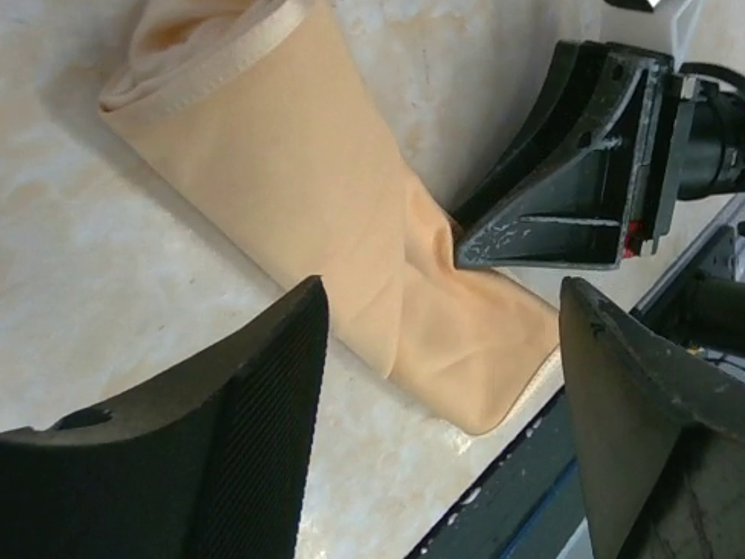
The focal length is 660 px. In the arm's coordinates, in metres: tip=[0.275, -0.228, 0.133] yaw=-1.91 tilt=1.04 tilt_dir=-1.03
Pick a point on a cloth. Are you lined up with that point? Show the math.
Cloth: pixel (237, 106)
Going straight down, the gripper lands at: (191, 232)
Error right in the image ~ -0.005 m, ignoring height (the point only appears right of the landing spot because of the viewpoint)
Error up in the image ~ 0.043 m
Image right, in the arm's axes = (cos(yaw), sin(yaw)) = (cos(-1.91), sin(-1.91)) = (-0.333, -0.943)
Image up, in the arm's axes = (-sin(yaw), cos(yaw)) = (0.943, -0.333)
Move = error right * image right + error up * image up = -0.005 * (-0.333, -0.943) + 0.043 * (0.943, -0.333) = (0.042, -0.010) m
Goal = tip + move = (0.275, -0.228) + (0.042, -0.010) = (0.317, -0.238) m
Length of the move = sqrt(0.042**2 + (-0.010)**2) = 0.043 m
Lined up (within 0.02 m)? 0.043 >= 0.02, so no
